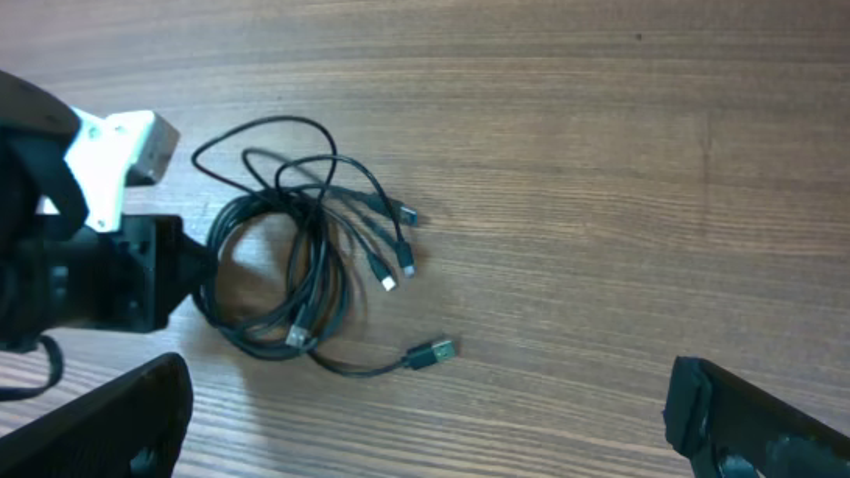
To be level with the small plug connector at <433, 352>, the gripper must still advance 18.5 cm.
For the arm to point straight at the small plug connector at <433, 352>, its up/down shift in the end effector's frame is 15.7 cm down.
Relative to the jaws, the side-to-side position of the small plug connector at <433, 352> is 0.3 cm to the left.
